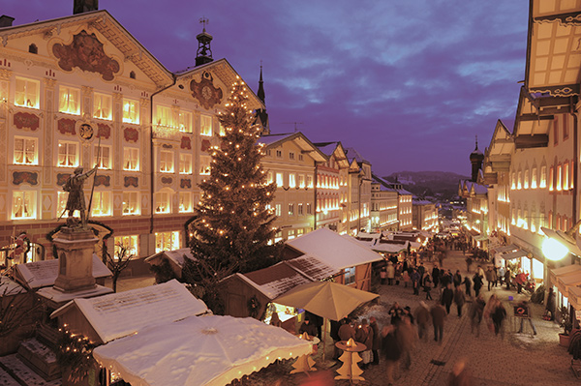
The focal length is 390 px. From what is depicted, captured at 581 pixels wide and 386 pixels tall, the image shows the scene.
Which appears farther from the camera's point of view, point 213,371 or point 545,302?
point 545,302

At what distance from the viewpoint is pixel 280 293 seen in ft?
44.0

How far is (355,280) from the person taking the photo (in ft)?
65.8

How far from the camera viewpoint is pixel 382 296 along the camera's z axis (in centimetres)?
2088

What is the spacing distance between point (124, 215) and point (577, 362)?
74.1 ft

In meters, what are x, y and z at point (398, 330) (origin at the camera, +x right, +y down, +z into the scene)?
(2.94, 3.74, 10.70)

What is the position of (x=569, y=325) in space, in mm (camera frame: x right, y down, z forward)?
(9659, 4587, 13609)

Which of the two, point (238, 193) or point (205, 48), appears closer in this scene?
point (238, 193)

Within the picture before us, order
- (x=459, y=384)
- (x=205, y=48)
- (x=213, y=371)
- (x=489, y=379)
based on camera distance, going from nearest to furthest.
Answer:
(x=213, y=371) < (x=459, y=384) < (x=489, y=379) < (x=205, y=48)

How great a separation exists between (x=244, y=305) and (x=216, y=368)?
7661mm

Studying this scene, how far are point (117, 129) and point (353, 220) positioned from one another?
35731mm

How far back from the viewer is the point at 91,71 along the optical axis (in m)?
22.4

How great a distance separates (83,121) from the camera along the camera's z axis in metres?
22.1

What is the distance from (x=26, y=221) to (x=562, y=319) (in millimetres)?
24548

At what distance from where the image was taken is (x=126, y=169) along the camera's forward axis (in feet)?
79.3

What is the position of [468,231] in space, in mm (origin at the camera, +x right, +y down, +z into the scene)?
(30753, 6704, 68125)

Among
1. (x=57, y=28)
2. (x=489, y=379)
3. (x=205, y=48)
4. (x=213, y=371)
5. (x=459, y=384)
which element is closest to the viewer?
(x=213, y=371)

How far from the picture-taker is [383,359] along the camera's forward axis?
40.0ft

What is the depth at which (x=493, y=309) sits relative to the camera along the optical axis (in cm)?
1430

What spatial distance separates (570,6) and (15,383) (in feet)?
60.6

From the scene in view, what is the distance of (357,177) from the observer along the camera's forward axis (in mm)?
53875

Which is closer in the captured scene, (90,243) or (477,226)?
(90,243)

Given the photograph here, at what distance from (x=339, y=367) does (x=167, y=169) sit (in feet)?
62.6
